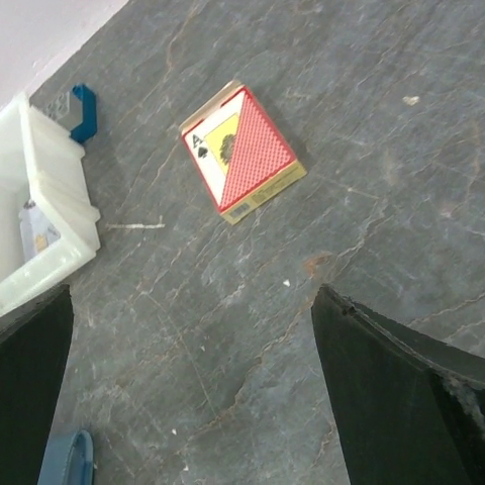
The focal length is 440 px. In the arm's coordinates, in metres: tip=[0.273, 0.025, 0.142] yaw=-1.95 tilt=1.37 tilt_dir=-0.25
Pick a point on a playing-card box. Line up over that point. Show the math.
Playing-card box: at (241, 154)
Going straight down, the gripper lands at: (319, 359)
Offset right in the picture ≈ -0.032 m
Offset up in the picture ≈ 0.145 m
Picture right, in the arm's axes = (cos(yaw), sin(yaw)) = (cos(-1.95), sin(-1.95)) = (-0.370, -0.929)
Picture up, in the arm's axes = (-sin(yaw), cos(yaw)) = (0.929, -0.370)
Move = offset right * picture right + offset up * picture up = -0.032 * (-0.370, -0.929) + 0.145 * (0.929, -0.370) = (0.147, -0.024) m
Goal = tip + move = (0.273, 0.025) + (0.147, -0.024) = (0.420, 0.001) m
Distance to move = sqrt(0.147^2 + (-0.024)^2) = 0.149 m
Lined up already (within 0.02 m)? 0.149 >= 0.02, so no
